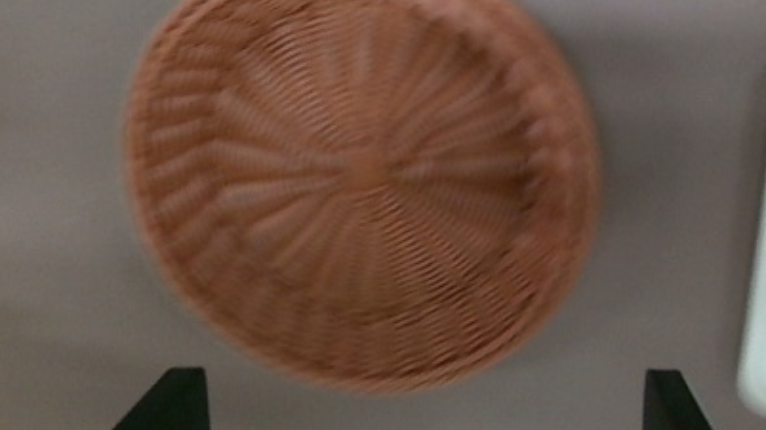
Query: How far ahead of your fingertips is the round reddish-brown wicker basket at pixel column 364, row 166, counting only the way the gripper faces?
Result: 32.5 centimeters
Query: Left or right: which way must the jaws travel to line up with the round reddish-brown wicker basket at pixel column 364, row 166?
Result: left
